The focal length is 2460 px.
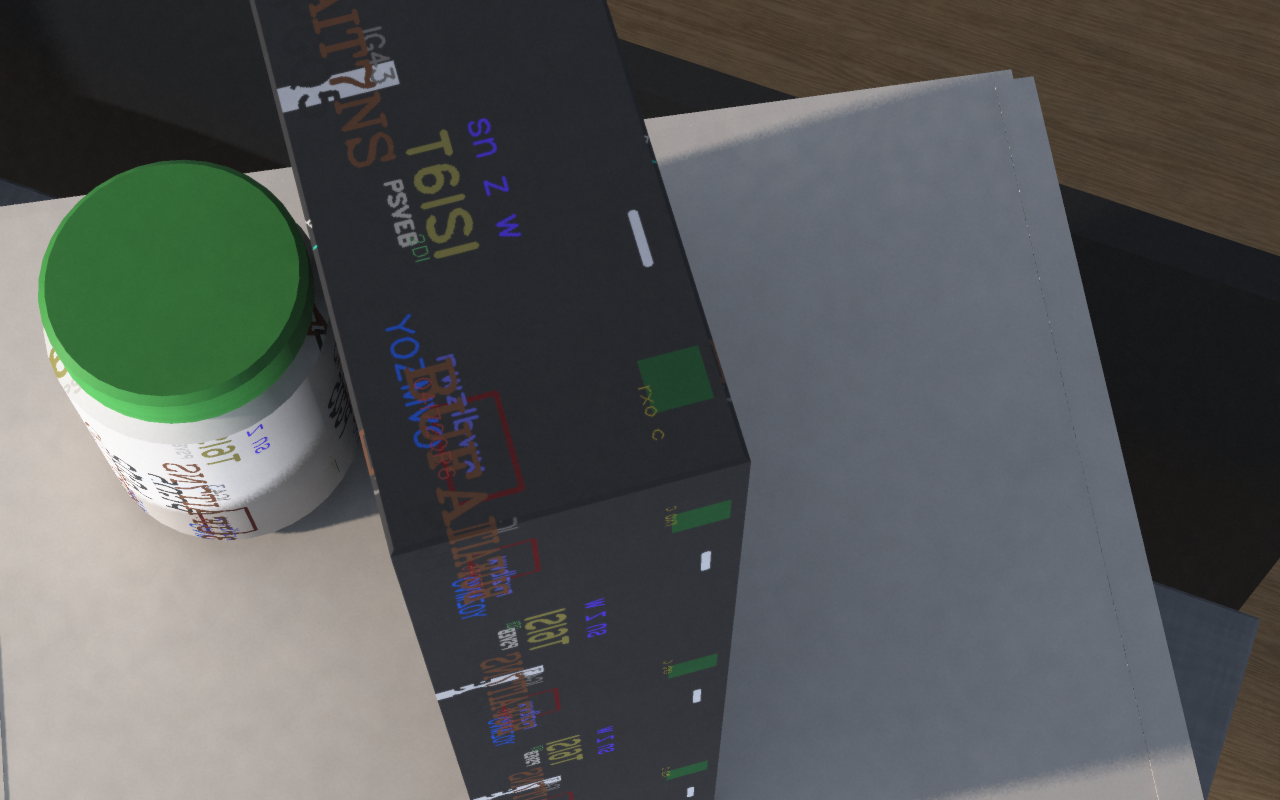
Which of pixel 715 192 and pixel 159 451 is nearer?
pixel 159 451

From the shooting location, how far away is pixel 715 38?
2.267 metres

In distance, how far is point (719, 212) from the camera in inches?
27.77

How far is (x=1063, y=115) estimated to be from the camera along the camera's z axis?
88.04 inches

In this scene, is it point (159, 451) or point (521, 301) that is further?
point (159, 451)

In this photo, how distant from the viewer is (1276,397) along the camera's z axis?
1078mm

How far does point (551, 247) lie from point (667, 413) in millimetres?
34

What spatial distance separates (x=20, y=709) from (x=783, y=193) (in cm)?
25.6

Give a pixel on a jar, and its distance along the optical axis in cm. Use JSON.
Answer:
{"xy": [199, 348], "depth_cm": 58.2}

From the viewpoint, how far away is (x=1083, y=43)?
2.263 metres

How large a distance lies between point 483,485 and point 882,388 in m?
0.323

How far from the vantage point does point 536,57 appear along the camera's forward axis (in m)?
0.403

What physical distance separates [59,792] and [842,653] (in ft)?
0.689

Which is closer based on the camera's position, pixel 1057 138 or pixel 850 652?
pixel 850 652

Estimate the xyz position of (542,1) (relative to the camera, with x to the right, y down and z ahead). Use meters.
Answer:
(-0.016, -0.066, 0.407)

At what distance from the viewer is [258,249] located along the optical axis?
59.1 cm

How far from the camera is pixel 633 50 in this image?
1.043 metres

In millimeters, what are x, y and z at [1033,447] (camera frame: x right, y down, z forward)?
(109, 13, 679)
